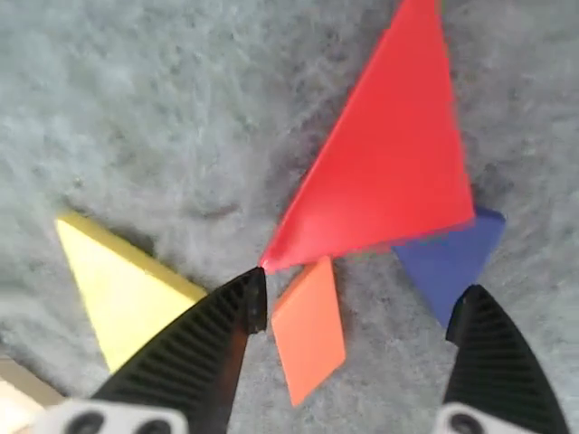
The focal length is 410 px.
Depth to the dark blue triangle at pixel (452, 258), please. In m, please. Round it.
Roughly 0.14 m.

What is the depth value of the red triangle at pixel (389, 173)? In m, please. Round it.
About 0.12 m from the camera.

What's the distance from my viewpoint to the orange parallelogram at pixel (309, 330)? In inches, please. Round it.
Roughly 6 in.

